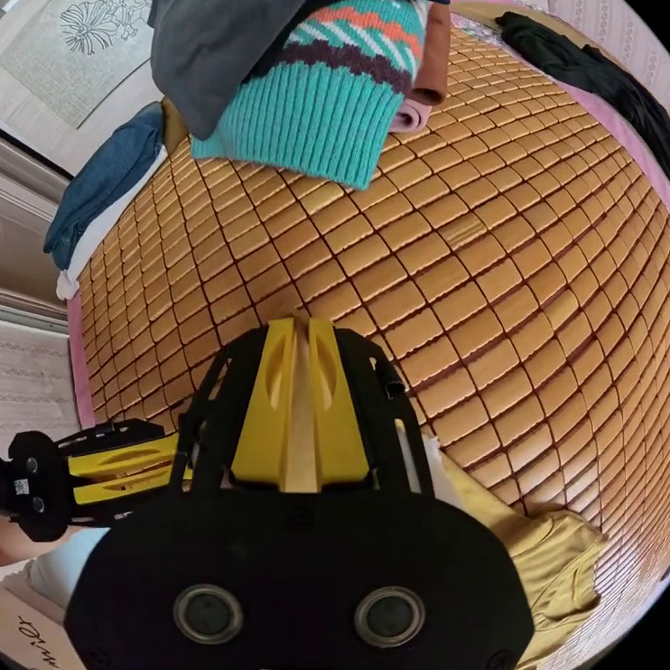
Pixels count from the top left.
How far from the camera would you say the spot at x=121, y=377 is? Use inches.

9 in.

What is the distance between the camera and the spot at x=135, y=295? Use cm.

About 24 cm.

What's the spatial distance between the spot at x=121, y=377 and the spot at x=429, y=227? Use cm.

That's roughly 35 cm.

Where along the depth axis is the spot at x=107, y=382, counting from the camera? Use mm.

Its depth is about 229 mm.

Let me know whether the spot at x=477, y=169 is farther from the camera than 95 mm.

yes

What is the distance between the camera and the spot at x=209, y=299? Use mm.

Close to 211 mm.

